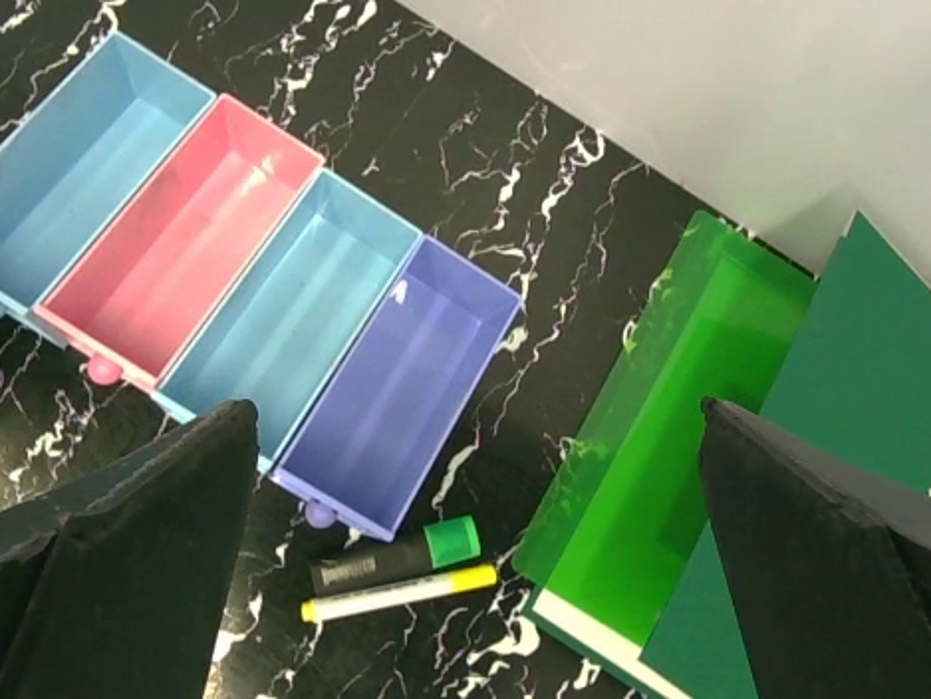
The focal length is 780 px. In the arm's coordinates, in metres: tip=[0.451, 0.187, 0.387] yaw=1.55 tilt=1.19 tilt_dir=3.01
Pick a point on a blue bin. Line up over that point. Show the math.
Blue bin: at (364, 449)
Spot straight below the gripper: (334, 511)
Error right in the picture ≈ 0.023 m
Error up in the picture ≈ 0.042 m
Picture right, in the arm's axes = (cos(yaw), sin(yaw)) = (cos(1.55), sin(1.55)) = (0.021, 1.000)
Picture up, in the arm's axes = (-sin(yaw), cos(yaw)) = (-1.000, 0.021)
Move = error right · picture right + error up · picture up = 0.023 · (0.021, 1.000) + 0.042 · (-1.000, 0.021) = (-0.042, 0.024) m
Target = tip + move = (0.451, 0.187) + (-0.042, 0.024) = (0.409, 0.211) m
Length of the move = √((-0.042)² + 0.024²) = 0.048 m
Lined up to begin with (within 0.02 m)? 0.048 ≥ 0.02, so no
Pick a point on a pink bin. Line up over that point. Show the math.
Pink bin: at (147, 284)
Spot straight below the gripper: (334, 511)
Error right in the picture ≈ -0.120 m
Error up in the picture ≈ 0.142 m
Picture right, in the arm's axes = (cos(yaw), sin(yaw)) = (cos(1.55), sin(1.55)) = (0.021, 1.000)
Picture up, in the arm's axes = (-sin(yaw), cos(yaw)) = (-1.000, 0.021)
Move = error right · picture right + error up · picture up = -0.120 · (0.021, 1.000) + 0.142 · (-1.000, 0.021) = (-0.145, -0.117) m
Target = tip + move = (0.451, 0.187) + (-0.145, -0.117) = (0.306, 0.070) m
Length of the move = √((-0.145)² + (-0.117)²) = 0.186 m
Lined up to begin with (within 0.02 m)? 0.186 ≥ 0.02, so no
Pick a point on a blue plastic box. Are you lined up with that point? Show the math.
Blue plastic box: at (280, 334)
Spot straight below the gripper: (334, 511)
Error right in the picture ≈ -0.034 m
Error up in the picture ≈ 0.115 m
Picture right, in the arm's axes = (cos(yaw), sin(yaw)) = (cos(1.55), sin(1.55)) = (0.021, 1.000)
Picture up, in the arm's axes = (-sin(yaw), cos(yaw)) = (-1.000, 0.021)
Move = error right · picture right + error up · picture up = -0.034 · (0.021, 1.000) + 0.115 · (-1.000, 0.021) = (-0.116, -0.032) m
Target = tip + move = (0.451, 0.187) + (-0.116, -0.032) = (0.335, 0.155) m
Length of the move = √((-0.116)² + (-0.032)²) = 0.120 m
Lined up (within 0.02 m)? 0.120 ≥ 0.02, so no
